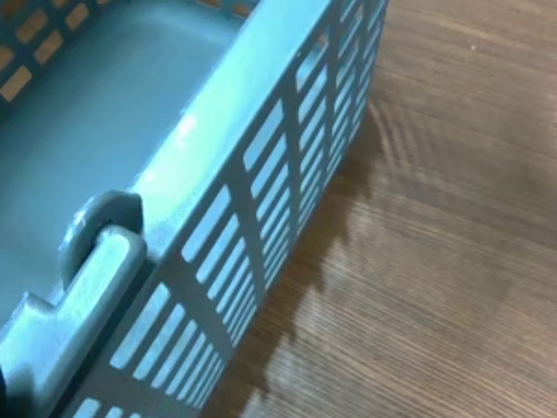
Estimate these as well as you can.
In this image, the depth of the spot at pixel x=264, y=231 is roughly 26.8 cm.
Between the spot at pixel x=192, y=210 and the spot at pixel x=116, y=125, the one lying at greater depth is the spot at pixel x=116, y=125.
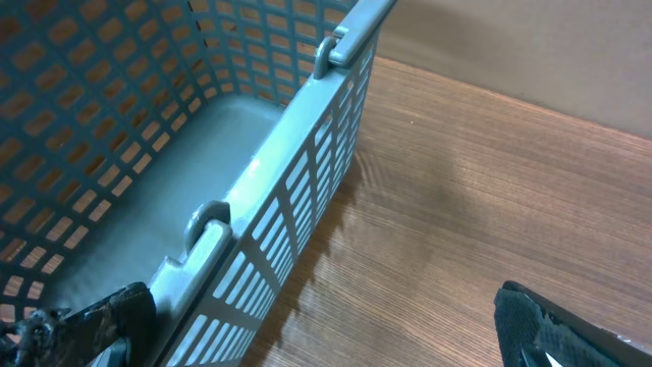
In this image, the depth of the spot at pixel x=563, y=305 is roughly 35.4 cm.
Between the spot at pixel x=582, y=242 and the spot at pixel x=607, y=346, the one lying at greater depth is the spot at pixel x=582, y=242.
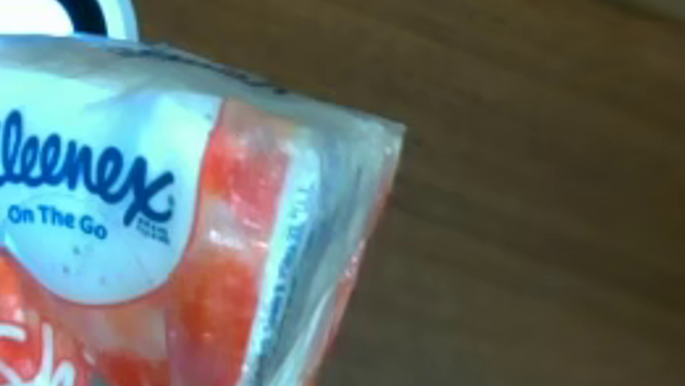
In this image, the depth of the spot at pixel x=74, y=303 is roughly 9.7 cm.
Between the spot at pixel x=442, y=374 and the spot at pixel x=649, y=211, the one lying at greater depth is the spot at pixel x=649, y=211.
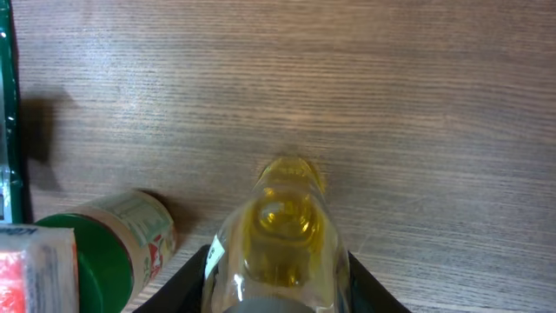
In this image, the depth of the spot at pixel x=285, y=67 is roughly 19.1 cm.
